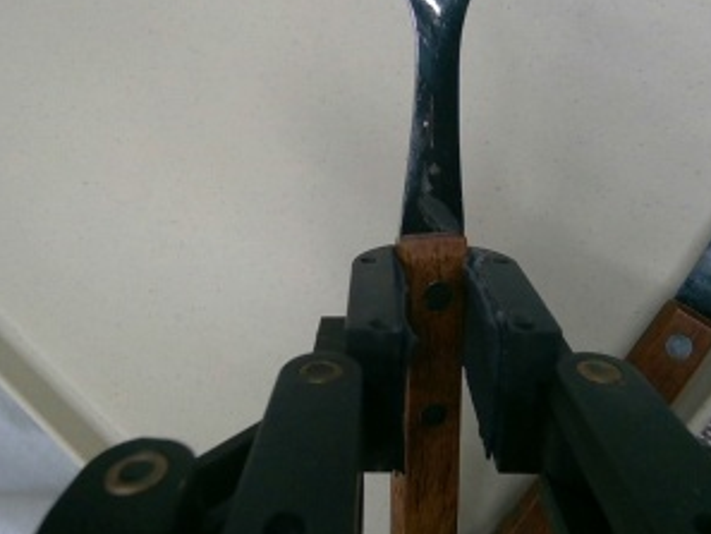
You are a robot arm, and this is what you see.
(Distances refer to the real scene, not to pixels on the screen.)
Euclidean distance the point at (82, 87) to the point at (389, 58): 11.6 cm
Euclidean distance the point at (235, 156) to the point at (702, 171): 13.8 cm
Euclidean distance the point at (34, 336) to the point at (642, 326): 20.6 cm
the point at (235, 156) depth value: 17.4 cm
